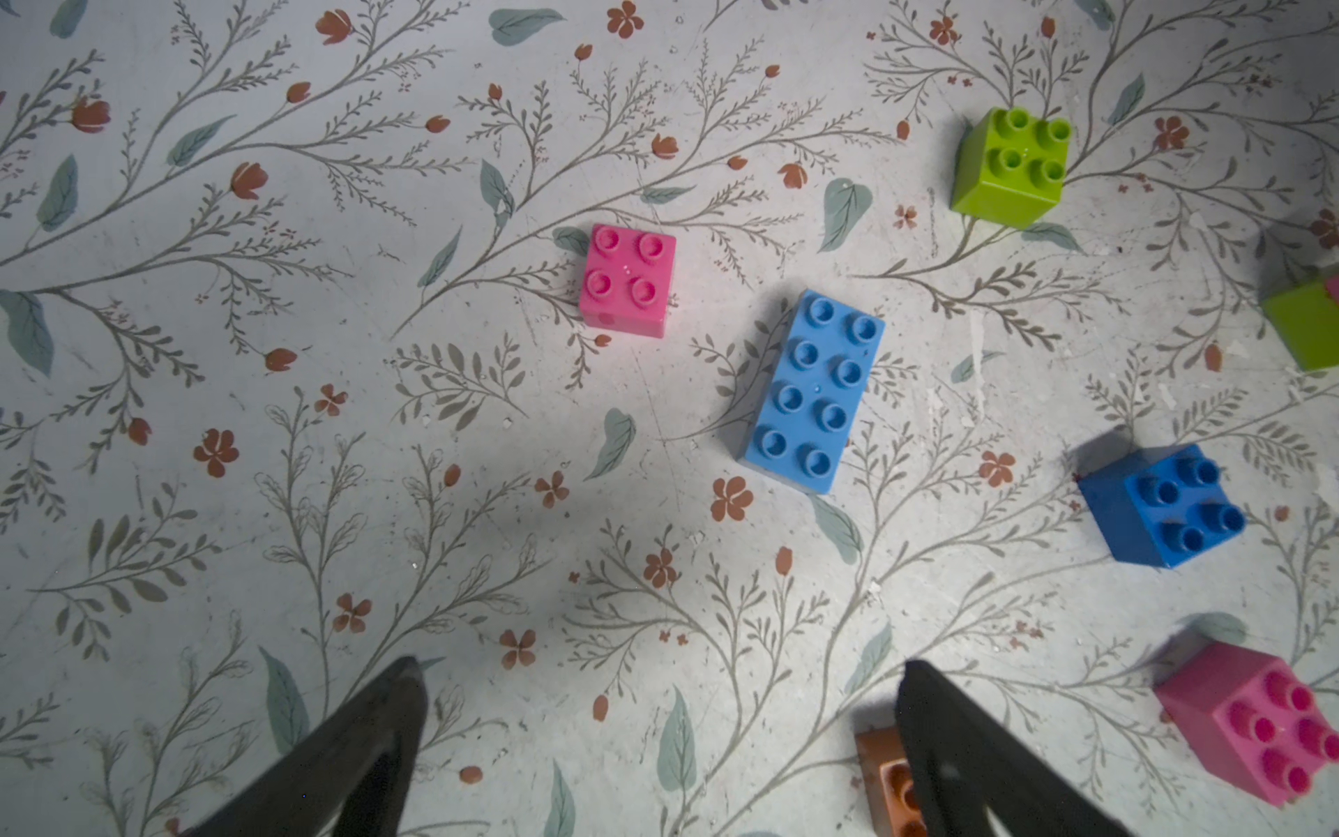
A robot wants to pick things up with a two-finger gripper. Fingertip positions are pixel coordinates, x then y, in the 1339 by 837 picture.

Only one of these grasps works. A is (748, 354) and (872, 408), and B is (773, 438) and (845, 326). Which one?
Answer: A

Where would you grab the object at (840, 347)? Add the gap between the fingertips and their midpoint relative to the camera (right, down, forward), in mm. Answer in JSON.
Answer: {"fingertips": [[738, 369], [870, 427]], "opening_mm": 54, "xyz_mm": [51, -8, 180]}

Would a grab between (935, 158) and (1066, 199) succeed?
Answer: Yes

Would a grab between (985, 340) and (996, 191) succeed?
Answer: No

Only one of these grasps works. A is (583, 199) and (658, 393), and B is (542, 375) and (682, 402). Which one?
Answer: A

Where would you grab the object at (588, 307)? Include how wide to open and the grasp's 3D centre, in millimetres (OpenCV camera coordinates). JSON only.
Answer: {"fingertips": [[563, 278], [698, 300]], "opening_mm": 54, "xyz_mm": [-15, -48, 185]}

